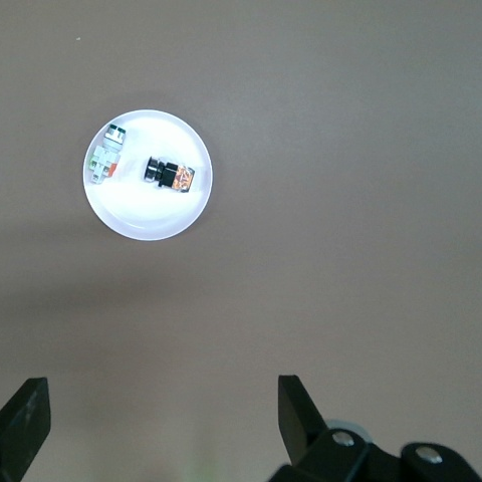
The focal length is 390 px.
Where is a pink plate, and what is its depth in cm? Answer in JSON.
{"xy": [187, 216], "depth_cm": 57.8}
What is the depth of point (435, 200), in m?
0.585
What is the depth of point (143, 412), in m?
0.643
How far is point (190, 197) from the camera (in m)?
0.576
